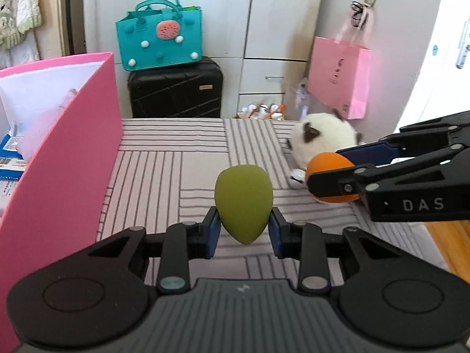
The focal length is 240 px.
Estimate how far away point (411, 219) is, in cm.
8.4
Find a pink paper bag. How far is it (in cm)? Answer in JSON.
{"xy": [340, 76], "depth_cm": 77.9}
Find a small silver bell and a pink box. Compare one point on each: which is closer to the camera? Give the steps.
Small silver bell: at (297, 178), depth ≈ 24.5 cm
Pink box: at (56, 151), depth ≈ 11.3 cm
Depths: 11.3 < 24.5
Closer: pink box
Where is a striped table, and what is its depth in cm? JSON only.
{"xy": [163, 177], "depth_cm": 23.7}
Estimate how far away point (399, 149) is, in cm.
15.9
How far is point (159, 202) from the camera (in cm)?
21.4
